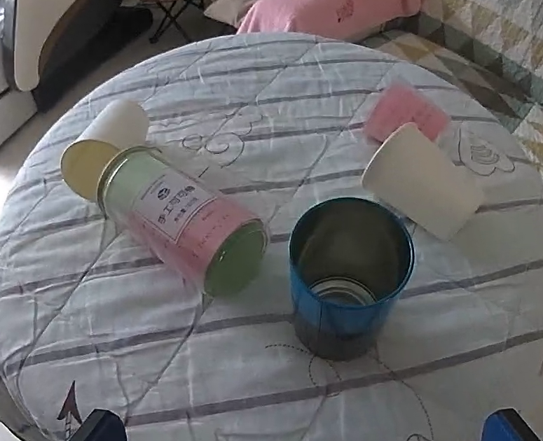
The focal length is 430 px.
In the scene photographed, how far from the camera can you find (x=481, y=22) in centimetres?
113.3

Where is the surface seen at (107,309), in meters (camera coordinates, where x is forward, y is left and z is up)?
(0.320, 0.131, -0.067)

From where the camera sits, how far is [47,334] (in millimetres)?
309

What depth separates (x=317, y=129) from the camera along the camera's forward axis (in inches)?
17.48

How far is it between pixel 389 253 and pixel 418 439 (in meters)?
0.132

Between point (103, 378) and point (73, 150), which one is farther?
point (73, 150)

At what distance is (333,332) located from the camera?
24.9 centimetres

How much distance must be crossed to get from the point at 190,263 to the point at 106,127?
16.5cm

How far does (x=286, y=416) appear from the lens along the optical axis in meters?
0.267

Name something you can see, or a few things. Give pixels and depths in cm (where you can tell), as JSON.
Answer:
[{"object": "blue cup", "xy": [349, 276]}, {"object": "counter", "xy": [143, 381], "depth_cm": 28.4}, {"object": "pink-and-green tin", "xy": [188, 220], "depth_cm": 29.4}, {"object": "cream cup", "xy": [104, 147], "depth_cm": 34.7}, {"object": "pink cup", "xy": [406, 112], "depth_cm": 38.3}, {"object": "white cup", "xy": [423, 185], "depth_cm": 33.1}]

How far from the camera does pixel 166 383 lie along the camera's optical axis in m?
0.283

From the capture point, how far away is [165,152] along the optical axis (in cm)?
43.0

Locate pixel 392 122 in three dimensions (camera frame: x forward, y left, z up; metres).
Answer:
(0.389, -0.112, 0.094)

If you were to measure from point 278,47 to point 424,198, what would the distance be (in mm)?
325

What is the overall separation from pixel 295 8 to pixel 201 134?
0.691 meters

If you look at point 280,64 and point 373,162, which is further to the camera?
point 280,64

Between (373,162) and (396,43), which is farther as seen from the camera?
(396,43)

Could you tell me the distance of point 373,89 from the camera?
0.490m
